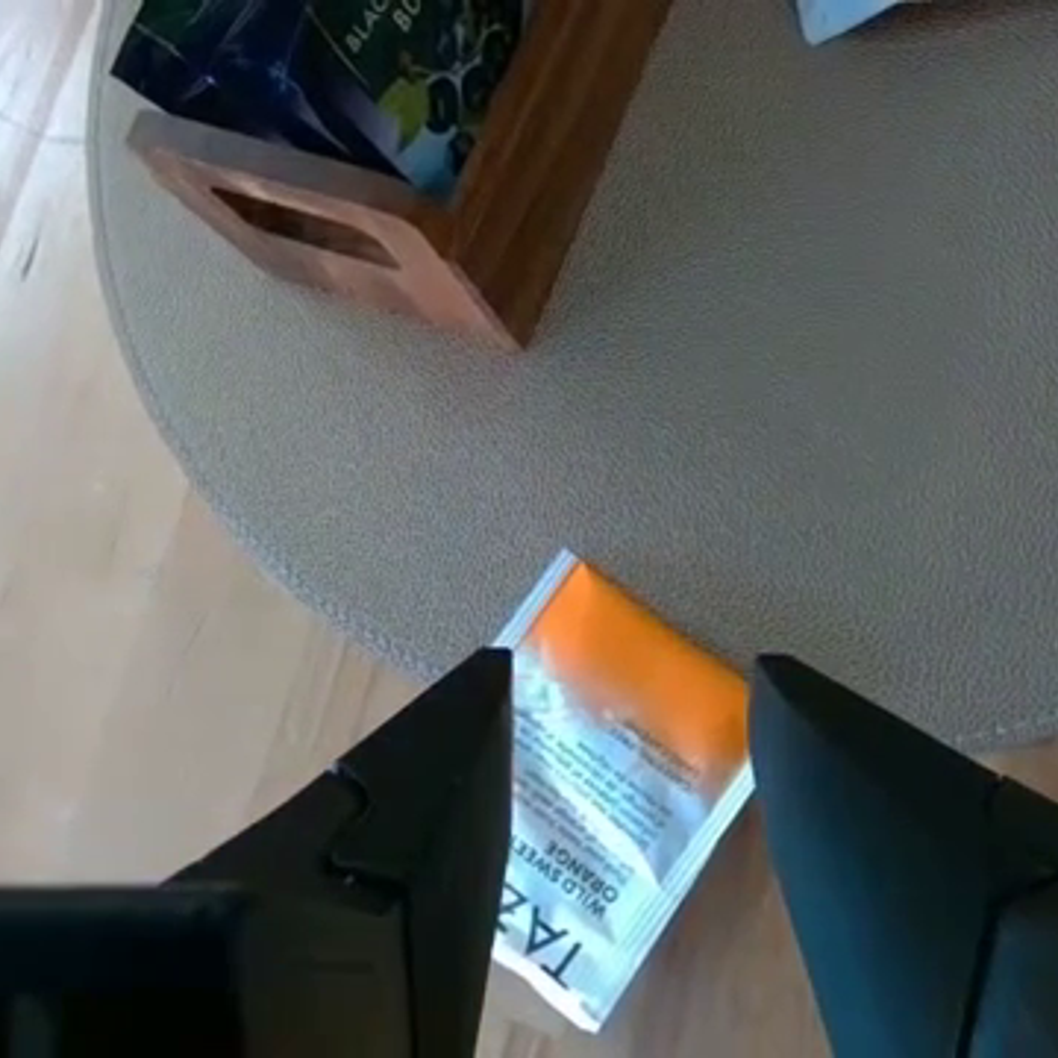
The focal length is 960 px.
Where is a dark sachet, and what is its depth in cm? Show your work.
Location: (351, 77)
Endpoints: (148, 98), (492, 98)
Apparent size = 492 − 148 = 344 px
Physical size ≈ 7.2 cm
Distance from the camera = focal length × physical size ÷ apparent size = 960 × 7.2 ÷ 344 = 20.1 cm
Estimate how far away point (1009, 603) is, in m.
0.200
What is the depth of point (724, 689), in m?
0.205
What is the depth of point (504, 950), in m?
0.205
